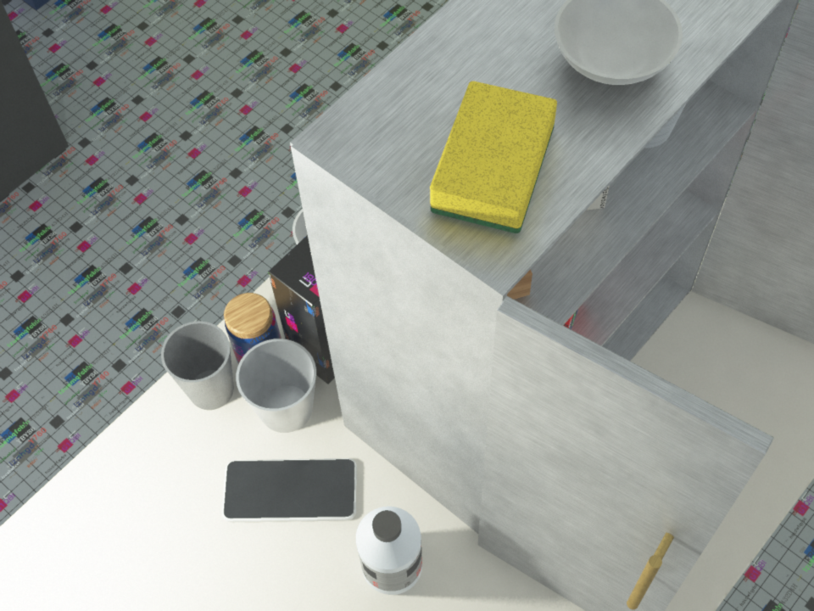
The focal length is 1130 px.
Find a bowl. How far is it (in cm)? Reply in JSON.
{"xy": [618, 38], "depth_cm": 92.7}
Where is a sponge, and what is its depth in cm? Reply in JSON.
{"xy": [493, 157], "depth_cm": 83.5}
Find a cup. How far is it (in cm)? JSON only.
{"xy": [278, 383], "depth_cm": 137.7}
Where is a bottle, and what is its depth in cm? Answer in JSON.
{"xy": [390, 550], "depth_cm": 116.2}
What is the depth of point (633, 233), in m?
1.050
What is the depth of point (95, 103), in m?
2.796
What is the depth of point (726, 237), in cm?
131.1
